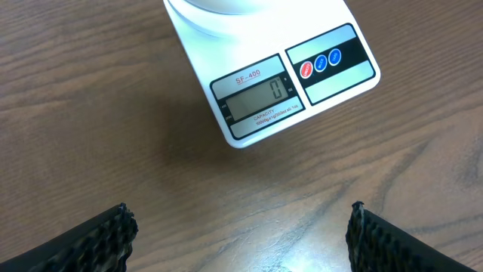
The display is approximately 2.0 cm in width.
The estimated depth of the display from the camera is 21.2 cm.
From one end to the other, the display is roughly 5.1 cm.
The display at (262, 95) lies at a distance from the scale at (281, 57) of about 3.9 cm.
